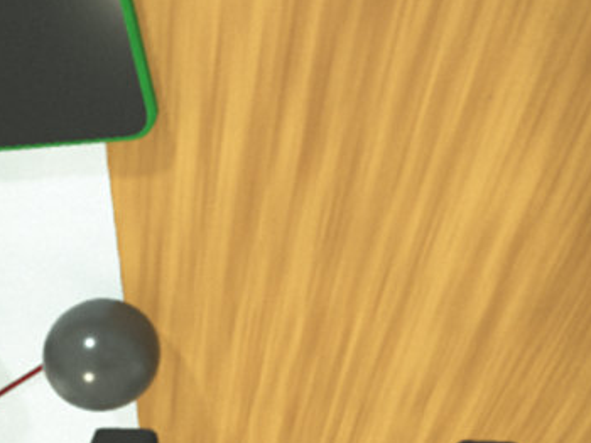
**Quick one: depth of the ball located at 100,355 (centimetres)?**
21.2

**Find the depth of pixel 132,355. Measure in centimetres.**
21.7

**Looking at this photo, is pixel 237,210 farther from the camera than pixel 399,432? (Y/N)**
N

**Is the gap between the camera and pixel 201,203 smaller than 52 cm? (Y/N)**
Y

**What's the range from the camera to pixel 426,283 (centimetres)?**
24.1

**How far back from the lens is pixel 271,151 (centimetres)?**
21.3

